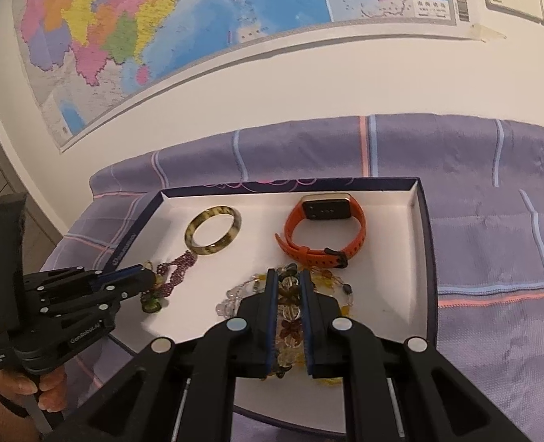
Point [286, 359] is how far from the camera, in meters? 0.117
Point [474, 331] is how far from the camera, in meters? 0.106
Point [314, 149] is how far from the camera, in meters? 0.280
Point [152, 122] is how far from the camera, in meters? 0.356
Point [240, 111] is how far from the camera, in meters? 0.301
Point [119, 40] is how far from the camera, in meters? 0.246
